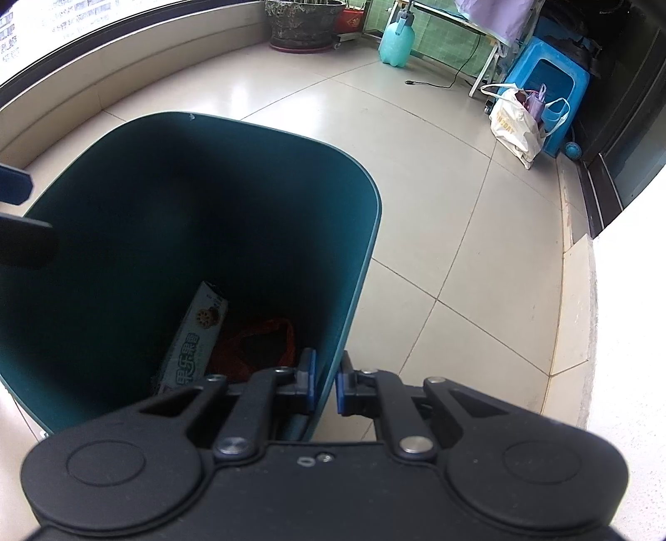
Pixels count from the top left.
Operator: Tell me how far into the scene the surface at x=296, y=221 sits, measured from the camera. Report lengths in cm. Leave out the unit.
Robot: 23.3
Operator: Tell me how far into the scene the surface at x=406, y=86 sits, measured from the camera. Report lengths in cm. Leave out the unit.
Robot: 94.7
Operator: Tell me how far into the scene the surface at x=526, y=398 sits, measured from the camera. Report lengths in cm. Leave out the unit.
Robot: 42.1
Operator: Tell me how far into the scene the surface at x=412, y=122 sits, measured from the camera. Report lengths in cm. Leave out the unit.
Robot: 79.2
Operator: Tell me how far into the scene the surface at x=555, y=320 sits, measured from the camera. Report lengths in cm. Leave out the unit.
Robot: 51.5
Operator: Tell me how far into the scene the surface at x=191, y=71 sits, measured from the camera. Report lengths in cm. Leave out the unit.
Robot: 80.2
